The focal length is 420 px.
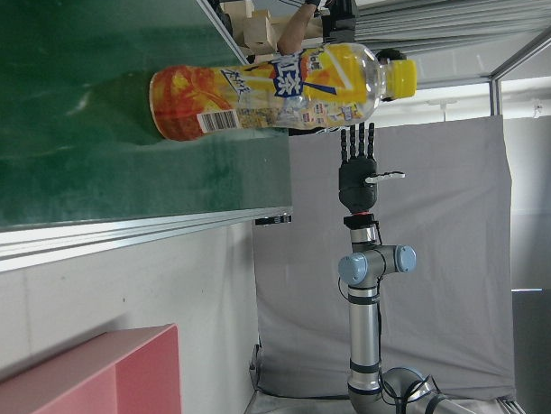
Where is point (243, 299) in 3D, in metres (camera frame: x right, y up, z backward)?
(-0.109, -0.308, -1.392)

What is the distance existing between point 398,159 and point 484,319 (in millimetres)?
635

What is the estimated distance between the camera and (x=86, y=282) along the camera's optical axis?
1.871 ft

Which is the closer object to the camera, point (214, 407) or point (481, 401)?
point (214, 407)

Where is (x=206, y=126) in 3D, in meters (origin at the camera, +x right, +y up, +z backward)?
(-0.061, 0.071, -0.366)

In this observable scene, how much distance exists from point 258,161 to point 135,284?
0.310 meters

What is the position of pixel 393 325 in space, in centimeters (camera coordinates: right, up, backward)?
(42.2, -42.3, -148.9)

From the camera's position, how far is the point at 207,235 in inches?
41.90

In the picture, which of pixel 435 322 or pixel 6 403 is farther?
pixel 435 322

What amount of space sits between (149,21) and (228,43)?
10.41 inches

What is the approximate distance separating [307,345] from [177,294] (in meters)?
0.843

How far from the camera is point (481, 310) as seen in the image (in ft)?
4.752

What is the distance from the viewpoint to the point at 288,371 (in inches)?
61.33

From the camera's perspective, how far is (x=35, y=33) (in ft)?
0.708

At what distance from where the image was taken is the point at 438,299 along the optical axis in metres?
1.468

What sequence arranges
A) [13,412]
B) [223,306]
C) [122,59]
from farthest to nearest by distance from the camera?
[223,306] > [13,412] > [122,59]

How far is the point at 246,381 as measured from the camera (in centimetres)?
137.4

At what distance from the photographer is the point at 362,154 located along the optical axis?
108.6cm

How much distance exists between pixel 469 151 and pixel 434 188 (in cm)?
17.7

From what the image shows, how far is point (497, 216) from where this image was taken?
4.762ft

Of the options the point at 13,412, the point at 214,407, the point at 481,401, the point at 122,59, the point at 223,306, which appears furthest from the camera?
the point at 481,401

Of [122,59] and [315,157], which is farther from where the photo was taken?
[315,157]

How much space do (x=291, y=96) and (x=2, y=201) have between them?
0.762 ft
